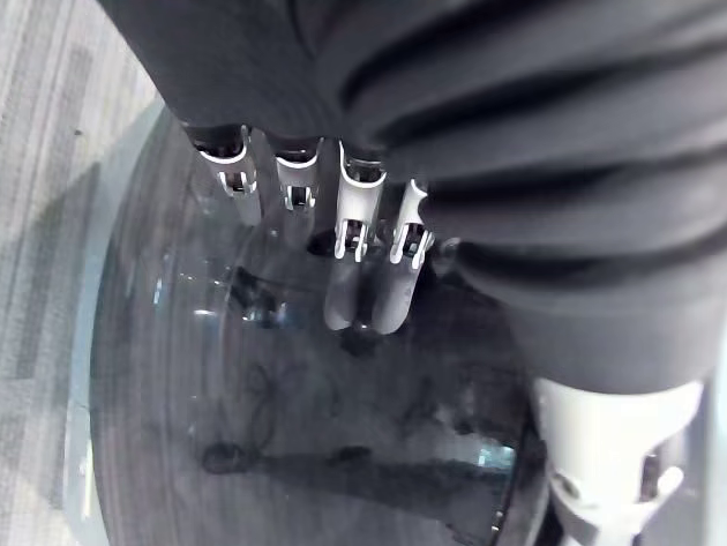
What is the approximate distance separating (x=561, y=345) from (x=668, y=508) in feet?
0.535

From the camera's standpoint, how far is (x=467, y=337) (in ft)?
0.553

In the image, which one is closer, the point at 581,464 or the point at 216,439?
the point at 581,464

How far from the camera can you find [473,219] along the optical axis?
6.4cm

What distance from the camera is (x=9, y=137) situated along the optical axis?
492 millimetres

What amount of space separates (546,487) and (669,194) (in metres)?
0.106

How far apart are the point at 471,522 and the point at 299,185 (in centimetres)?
15.8

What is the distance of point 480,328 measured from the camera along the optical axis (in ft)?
0.546

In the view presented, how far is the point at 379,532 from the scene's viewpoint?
158 millimetres

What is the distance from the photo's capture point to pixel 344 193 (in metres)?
0.151

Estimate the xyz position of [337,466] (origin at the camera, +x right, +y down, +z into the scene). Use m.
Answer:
(-0.014, 0.105, 0.185)

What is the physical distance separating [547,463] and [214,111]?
0.417 feet

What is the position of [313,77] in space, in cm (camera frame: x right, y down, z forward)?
(-0.9, -3.7, 6.8)

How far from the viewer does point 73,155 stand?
0.544 meters

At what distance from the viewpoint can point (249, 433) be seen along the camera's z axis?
0.218 metres

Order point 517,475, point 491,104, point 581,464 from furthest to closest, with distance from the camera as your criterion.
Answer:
point 517,475
point 581,464
point 491,104

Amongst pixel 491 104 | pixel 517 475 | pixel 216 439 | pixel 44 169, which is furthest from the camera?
pixel 44 169

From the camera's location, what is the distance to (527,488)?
11.8 cm

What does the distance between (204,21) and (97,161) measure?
2.124 ft

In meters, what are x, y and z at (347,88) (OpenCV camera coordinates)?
(-0.003, -0.033, 0.065)

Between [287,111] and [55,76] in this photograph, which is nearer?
[287,111]

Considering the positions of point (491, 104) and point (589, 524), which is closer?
point (491, 104)

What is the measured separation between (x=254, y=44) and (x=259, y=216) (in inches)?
4.23
